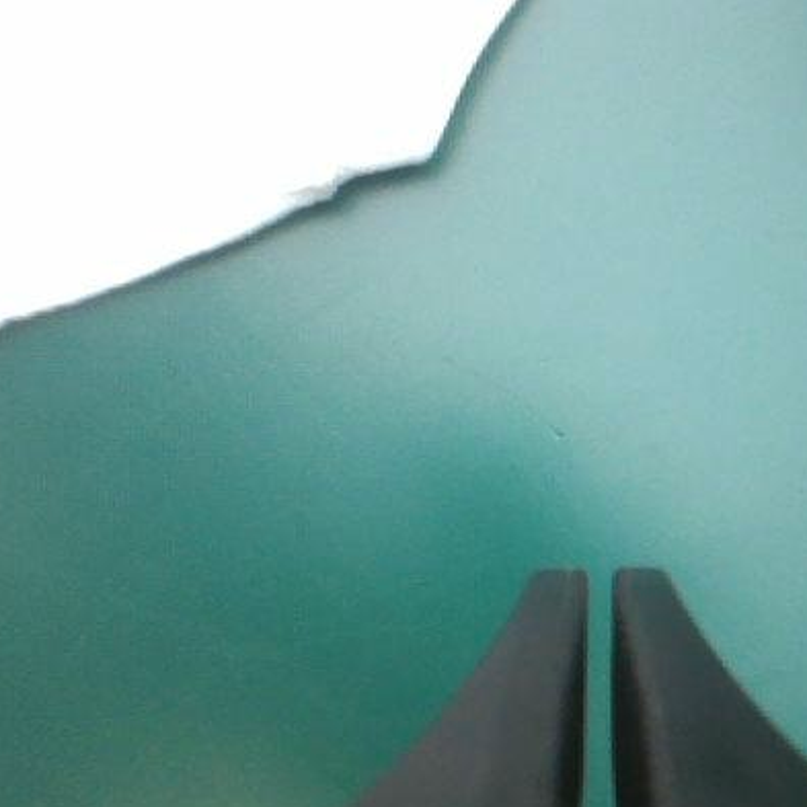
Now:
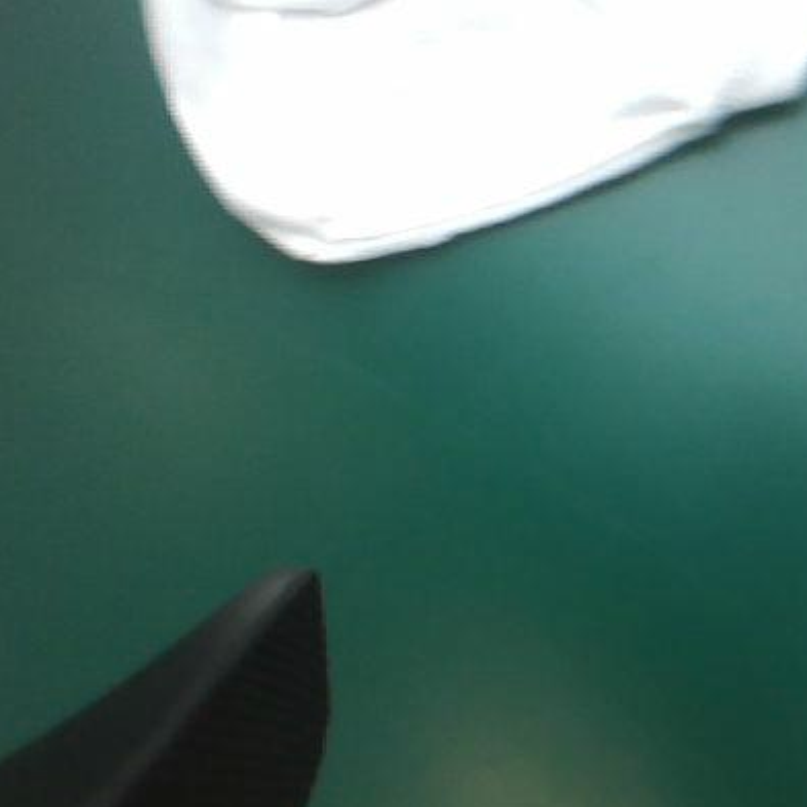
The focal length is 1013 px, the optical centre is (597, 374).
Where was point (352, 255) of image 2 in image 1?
out of view
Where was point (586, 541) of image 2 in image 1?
[187, 681]
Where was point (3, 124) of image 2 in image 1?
out of view
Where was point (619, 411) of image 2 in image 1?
[222, 520]
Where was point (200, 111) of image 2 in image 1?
out of view
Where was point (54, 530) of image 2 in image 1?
out of view
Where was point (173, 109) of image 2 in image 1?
out of view
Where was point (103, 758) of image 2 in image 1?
on the gripper
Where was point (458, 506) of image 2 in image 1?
[15, 656]
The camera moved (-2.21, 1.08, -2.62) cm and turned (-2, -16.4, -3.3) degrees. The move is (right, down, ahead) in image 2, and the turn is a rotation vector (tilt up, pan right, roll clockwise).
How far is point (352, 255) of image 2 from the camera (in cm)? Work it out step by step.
Match in image 1: out of view, so can't triangulate
Depth ≈ 27.5 cm
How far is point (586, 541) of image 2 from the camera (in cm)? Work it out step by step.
Match in image 1: (187, 681)
Lens distortion: small
Corrected for the turn = (187, 681) rotated by (2, 16.4, 3.3) degrees = (485, 608)
Shift in x = 485 - 586 = -101 px
Pixels from centre = 485 - 597 = -112 px
Depth = (focal length × move right - pixels from centre × move ahead) / shift = (1013 × (-2.21) - (-112) × (-2.62)) / (-101) = (-2238.73 - 293.44) / (-101) = -2532.17 / (-101) = 25.1 cm
